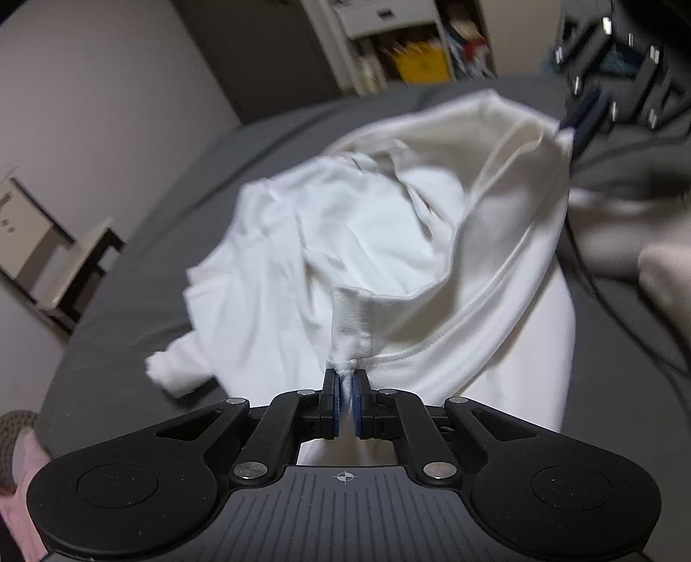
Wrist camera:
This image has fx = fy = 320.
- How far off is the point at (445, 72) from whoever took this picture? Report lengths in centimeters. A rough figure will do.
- 139 cm
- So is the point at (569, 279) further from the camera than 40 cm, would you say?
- no
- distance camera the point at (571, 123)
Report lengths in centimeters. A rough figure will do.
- 13 cm
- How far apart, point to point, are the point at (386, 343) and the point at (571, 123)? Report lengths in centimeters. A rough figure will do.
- 17 cm
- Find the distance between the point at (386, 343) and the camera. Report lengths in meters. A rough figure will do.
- 0.15 m
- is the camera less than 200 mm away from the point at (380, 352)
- yes
